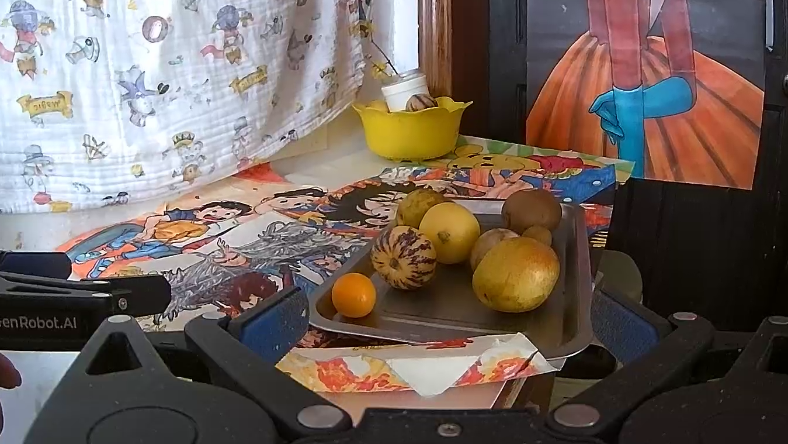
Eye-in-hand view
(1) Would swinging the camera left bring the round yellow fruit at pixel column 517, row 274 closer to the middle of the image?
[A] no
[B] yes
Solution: [A]
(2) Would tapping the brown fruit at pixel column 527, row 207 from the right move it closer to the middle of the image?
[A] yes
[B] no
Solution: [A]
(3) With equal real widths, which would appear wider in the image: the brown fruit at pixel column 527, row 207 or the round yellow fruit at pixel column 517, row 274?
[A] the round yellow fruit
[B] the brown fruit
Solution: [A]
